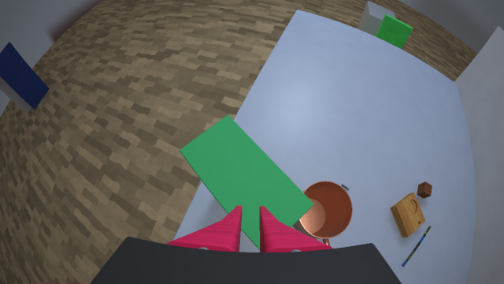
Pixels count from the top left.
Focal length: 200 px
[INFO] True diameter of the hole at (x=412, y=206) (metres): 0.04
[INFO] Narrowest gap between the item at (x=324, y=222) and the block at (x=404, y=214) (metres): 0.16
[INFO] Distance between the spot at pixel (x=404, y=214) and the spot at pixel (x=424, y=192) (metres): 0.09
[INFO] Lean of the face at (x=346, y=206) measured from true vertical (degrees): 1
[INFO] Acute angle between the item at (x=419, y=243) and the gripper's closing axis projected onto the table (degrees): 35
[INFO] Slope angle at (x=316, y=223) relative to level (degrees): 0
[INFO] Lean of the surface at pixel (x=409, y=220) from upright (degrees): 90
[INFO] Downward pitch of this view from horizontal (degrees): 64
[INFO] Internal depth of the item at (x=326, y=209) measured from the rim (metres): 0.10
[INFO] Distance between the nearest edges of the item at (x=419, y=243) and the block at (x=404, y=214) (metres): 0.03
